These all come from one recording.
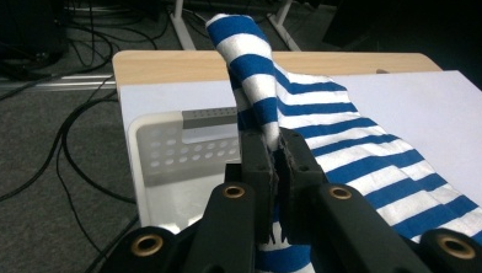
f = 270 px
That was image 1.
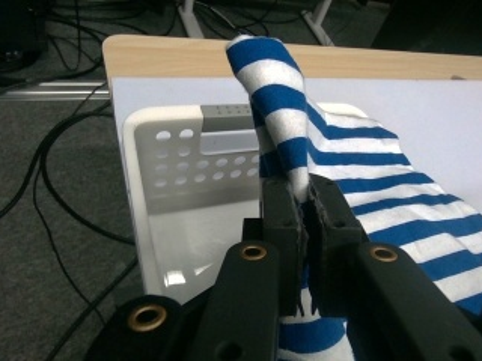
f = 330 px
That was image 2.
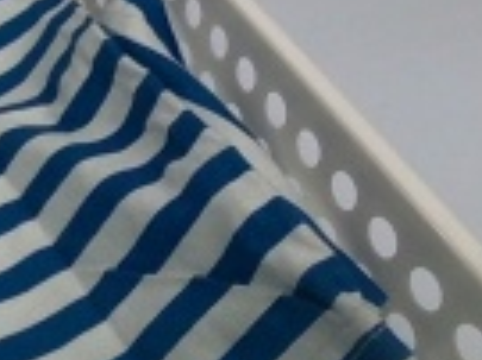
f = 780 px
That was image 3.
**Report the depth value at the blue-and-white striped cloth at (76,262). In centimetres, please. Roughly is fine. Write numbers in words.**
Twenty centimetres

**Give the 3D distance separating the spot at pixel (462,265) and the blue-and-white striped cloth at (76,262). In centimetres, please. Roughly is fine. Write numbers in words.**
Ten centimetres

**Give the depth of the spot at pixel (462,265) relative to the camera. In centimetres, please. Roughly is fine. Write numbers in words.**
Fifteen centimetres

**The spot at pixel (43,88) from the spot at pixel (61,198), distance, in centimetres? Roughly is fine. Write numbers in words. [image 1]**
Fifty-two centimetres

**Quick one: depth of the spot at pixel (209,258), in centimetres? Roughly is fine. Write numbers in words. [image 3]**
Eighteen centimetres

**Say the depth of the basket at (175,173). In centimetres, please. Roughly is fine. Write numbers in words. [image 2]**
Twenty-three centimetres

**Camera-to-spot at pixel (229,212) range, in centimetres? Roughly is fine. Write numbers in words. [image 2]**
Twenty-five centimetres

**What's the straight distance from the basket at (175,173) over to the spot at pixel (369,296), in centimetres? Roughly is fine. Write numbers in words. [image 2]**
Eighteen centimetres

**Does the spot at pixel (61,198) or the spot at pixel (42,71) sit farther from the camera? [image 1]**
The spot at pixel (42,71)

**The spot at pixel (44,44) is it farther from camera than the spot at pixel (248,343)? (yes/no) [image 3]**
Yes

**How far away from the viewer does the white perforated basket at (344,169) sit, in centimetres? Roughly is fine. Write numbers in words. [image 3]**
Seventeen centimetres

